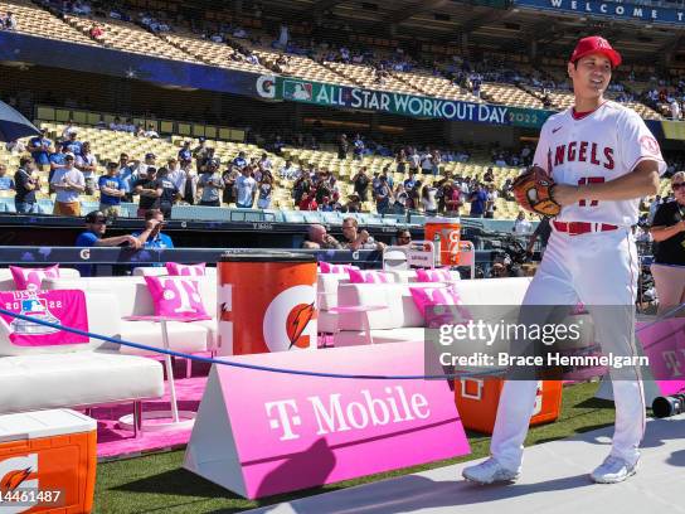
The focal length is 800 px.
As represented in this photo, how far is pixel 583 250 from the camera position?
3.82 m

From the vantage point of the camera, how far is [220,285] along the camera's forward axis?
5.57 metres

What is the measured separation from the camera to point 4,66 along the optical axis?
88.6ft

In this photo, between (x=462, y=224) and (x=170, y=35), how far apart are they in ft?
56.6

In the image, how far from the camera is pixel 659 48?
142 feet

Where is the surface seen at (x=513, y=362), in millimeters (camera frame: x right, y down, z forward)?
(842, 519, 3960)

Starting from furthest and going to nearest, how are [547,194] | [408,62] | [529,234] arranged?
1. [408,62]
2. [529,234]
3. [547,194]

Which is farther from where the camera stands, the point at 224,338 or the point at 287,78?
the point at 287,78

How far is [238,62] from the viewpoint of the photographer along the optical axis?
2950 cm

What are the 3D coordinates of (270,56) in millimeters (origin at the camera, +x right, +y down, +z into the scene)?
(-2846, -7900, 31705)

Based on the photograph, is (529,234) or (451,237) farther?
(529,234)

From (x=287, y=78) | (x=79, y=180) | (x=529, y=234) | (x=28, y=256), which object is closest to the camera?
(x=28, y=256)

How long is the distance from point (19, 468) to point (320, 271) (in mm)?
6576

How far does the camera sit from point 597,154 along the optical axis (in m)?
3.83

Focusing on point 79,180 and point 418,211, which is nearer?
point 79,180

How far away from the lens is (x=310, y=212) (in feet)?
51.0

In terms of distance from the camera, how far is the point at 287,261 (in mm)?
5409

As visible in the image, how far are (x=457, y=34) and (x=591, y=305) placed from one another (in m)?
38.7

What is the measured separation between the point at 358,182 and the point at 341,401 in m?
16.5

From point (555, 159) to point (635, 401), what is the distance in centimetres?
123

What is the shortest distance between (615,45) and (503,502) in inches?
1719

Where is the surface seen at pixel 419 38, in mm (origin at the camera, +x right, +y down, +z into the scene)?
(3874, -10927, 40194)

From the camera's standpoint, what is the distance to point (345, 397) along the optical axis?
13.9ft
